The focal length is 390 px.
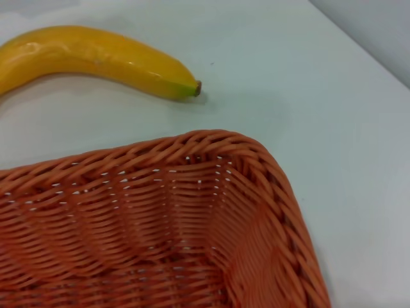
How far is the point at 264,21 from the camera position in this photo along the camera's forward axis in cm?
39.6

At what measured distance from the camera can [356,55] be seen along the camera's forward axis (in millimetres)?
376

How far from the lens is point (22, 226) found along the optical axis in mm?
205

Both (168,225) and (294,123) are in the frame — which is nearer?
(168,225)

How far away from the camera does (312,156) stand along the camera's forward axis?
0.314m

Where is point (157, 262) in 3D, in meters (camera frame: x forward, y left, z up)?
(0.246, 0.033, -0.068)

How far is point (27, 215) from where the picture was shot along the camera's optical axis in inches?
7.93

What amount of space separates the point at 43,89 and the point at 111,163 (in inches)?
7.07

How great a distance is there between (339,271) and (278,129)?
0.121 metres

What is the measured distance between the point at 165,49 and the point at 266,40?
99 mm

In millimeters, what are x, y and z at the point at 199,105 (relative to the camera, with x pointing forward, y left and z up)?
(337, 9, 43)

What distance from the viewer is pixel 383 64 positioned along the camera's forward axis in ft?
1.232

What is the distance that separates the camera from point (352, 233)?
11.06 inches

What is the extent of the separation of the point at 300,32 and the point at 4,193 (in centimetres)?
31.0

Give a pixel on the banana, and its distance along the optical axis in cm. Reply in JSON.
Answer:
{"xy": [96, 57], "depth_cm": 31.8}

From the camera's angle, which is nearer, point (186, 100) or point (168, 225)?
point (168, 225)

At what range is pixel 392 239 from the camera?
0.280 metres
